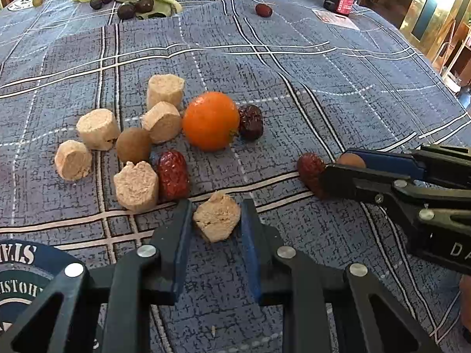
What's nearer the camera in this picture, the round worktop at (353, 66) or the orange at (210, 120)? the orange
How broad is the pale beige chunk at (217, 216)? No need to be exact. 2cm
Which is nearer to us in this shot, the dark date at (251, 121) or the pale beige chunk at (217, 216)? the pale beige chunk
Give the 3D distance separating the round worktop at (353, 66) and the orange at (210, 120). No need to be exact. 22cm
